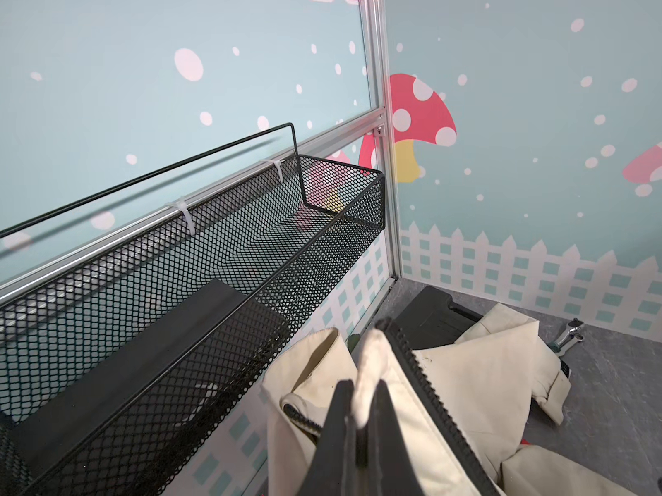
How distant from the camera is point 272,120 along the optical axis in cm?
43.3

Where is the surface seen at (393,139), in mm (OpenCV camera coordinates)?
(157, -249, 664)

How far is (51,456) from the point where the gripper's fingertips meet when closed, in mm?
215

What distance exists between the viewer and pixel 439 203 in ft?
2.208

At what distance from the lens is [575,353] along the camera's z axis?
51.0 centimetres

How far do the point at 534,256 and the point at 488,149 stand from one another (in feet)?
0.849

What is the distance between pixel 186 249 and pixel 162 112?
14.1 cm

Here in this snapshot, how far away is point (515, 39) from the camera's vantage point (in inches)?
17.30

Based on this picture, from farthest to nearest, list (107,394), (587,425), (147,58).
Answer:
1. (587,425)
2. (147,58)
3. (107,394)

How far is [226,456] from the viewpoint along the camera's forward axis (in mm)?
459

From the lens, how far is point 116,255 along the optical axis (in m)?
0.273

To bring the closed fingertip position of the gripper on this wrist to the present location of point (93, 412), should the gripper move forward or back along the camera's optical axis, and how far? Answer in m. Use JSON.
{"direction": "forward", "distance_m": 0.113}

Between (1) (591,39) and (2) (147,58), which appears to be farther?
(1) (591,39)

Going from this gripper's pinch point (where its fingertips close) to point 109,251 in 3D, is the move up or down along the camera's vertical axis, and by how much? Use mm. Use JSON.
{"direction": "up", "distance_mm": 46}

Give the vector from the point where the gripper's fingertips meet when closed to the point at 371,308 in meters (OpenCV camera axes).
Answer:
(0.106, 0.107, 0.668)

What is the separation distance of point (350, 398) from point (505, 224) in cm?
65.6

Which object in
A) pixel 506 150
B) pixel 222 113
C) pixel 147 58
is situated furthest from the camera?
pixel 506 150

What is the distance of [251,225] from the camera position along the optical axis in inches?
15.29

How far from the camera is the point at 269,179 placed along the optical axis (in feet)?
1.282

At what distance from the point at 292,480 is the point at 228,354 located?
0.326ft

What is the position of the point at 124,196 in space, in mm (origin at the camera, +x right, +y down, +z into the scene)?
(-207, -50, 305)

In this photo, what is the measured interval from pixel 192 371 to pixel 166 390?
1.5 centimetres

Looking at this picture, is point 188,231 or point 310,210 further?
point 310,210

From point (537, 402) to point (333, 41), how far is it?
0.705 metres

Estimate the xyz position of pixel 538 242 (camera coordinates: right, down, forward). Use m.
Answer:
(0.466, -0.011, 0.574)

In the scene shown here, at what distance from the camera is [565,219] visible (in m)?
0.520

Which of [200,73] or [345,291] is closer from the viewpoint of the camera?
[200,73]
